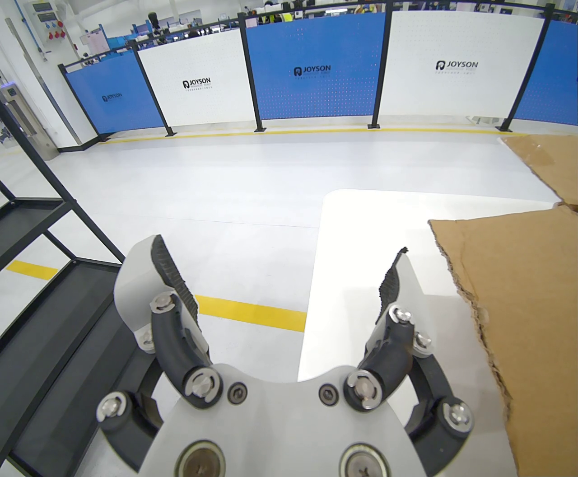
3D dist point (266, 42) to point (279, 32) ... 17 cm
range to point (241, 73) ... 239 cm
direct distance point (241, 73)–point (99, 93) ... 217 cm
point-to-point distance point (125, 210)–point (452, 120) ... 353 cm
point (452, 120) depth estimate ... 234 cm
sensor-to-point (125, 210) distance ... 182 cm
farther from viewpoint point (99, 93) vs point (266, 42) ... point (99, 93)
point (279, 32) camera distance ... 206 cm
